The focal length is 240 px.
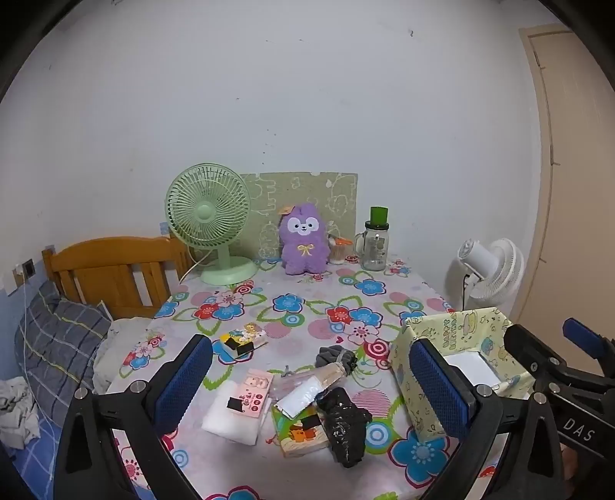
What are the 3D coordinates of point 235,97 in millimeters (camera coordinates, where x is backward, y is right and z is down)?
(-582, -237, -545)

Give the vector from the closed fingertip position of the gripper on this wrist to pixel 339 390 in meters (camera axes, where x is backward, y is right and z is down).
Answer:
(-0.140, 0.037, 0.120)

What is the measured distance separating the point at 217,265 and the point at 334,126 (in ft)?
1.88

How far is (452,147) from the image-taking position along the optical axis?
700 millimetres

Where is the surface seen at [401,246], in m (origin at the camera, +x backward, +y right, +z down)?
(-0.841, 0.342, -0.083)

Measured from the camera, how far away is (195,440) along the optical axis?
21.9cm

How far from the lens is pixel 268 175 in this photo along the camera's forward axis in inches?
27.65

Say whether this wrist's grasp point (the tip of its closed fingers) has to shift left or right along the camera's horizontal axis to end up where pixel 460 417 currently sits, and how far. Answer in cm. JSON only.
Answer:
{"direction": "right", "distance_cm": 5.1}

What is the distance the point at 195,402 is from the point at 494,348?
490 millimetres

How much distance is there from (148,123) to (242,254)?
60.7cm

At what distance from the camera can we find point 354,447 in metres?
0.20

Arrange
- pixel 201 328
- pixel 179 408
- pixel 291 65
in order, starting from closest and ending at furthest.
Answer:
pixel 179 408 < pixel 201 328 < pixel 291 65

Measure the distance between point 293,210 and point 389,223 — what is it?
347mm

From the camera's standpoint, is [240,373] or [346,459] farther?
[240,373]

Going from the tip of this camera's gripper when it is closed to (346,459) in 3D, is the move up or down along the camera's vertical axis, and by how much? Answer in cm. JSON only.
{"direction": "down", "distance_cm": 17.2}

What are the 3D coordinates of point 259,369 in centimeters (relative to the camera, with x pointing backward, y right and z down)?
(-35.4, -8.2, 16.2)

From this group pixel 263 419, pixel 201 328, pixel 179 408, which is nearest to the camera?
pixel 179 408

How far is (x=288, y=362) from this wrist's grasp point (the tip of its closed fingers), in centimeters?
27.0

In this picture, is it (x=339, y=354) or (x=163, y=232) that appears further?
(x=163, y=232)

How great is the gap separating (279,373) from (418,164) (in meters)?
0.79

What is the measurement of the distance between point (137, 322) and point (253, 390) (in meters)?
0.53

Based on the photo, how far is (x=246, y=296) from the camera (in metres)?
0.57

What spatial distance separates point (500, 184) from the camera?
76.6 cm

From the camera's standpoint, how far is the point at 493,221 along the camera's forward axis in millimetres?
834

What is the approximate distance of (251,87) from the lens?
1.884ft

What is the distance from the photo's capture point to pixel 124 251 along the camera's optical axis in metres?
0.69

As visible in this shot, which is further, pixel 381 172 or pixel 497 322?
pixel 381 172
